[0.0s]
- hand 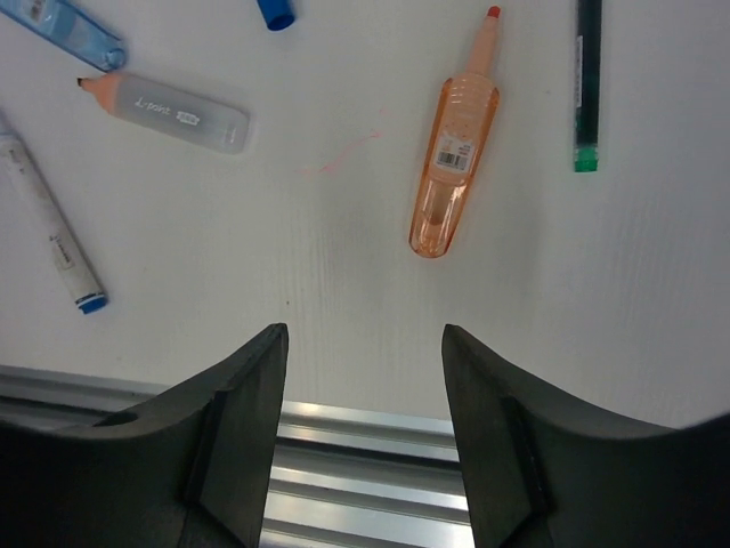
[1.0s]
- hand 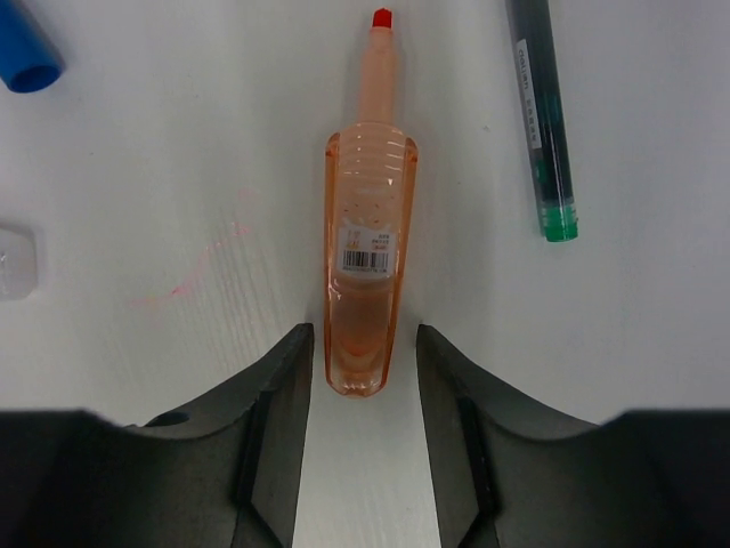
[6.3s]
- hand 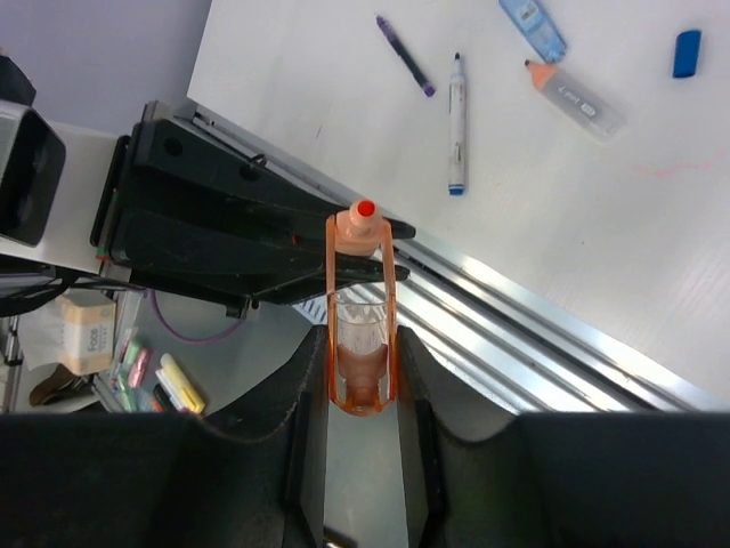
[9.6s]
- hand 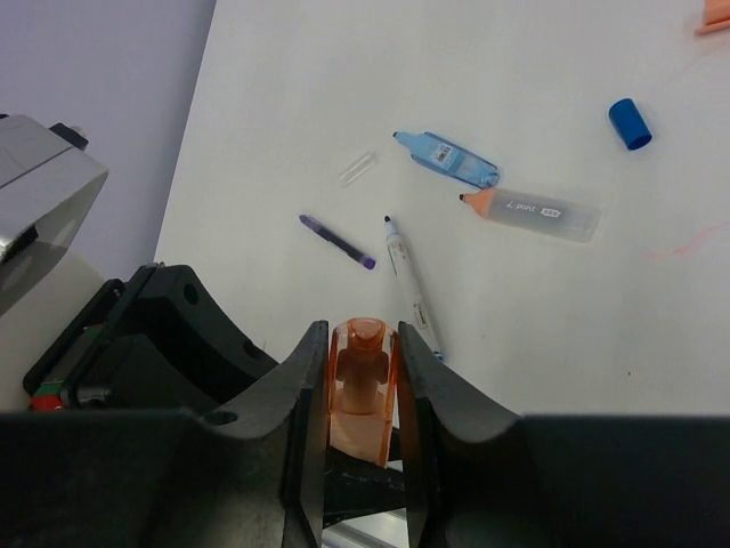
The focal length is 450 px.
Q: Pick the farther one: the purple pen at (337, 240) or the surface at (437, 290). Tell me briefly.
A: The farther one is the purple pen at (337, 240).
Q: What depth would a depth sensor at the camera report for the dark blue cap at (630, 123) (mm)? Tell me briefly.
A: Its depth is about 281 mm.
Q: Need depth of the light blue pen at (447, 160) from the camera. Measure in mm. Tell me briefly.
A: The depth is 358 mm.
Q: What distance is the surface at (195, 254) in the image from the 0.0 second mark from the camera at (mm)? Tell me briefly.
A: The depth is 259 mm.
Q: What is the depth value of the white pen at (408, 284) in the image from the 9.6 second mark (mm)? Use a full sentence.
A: The white pen at (408, 284) in the image from the 9.6 second mark sits about 355 mm away.
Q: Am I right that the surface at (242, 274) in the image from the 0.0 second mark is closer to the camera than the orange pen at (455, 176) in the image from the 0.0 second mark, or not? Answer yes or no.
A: no
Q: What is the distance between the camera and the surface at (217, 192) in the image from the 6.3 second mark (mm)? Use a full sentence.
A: The surface at (217, 192) in the image from the 6.3 second mark sits about 193 mm away.
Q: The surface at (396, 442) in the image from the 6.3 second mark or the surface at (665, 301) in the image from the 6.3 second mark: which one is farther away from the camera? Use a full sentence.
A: It would be the surface at (396, 442) in the image from the 6.3 second mark.
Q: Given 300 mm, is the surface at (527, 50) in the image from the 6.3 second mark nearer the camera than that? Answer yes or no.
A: no
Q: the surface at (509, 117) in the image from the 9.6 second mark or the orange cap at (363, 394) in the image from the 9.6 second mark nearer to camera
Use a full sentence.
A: I'd say the orange cap at (363, 394) in the image from the 9.6 second mark.
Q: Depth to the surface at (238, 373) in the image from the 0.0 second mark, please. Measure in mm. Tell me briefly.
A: Looks like 100 mm.
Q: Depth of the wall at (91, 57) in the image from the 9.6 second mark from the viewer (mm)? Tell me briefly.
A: Roughly 610 mm.
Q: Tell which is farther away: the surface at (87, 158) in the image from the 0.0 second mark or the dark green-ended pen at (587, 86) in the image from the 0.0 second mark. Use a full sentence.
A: The surface at (87, 158) in the image from the 0.0 second mark is deeper.
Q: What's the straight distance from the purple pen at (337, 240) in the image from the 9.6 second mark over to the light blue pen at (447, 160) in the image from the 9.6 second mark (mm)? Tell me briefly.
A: Just about 126 mm.
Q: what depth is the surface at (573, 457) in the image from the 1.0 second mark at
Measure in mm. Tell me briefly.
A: 43 mm, roughly.
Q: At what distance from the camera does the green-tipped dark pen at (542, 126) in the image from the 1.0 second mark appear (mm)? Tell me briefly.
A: Depth: 129 mm.
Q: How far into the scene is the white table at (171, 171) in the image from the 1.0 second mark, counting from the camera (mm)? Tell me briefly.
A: It's about 141 mm away.
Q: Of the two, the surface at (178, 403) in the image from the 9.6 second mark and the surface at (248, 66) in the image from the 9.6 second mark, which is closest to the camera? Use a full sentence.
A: The surface at (178, 403) in the image from the 9.6 second mark is in front.
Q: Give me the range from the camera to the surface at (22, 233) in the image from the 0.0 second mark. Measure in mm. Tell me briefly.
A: It's about 283 mm away.
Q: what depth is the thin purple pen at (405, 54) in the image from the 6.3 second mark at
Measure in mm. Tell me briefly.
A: Roughly 468 mm from the viewpoint.
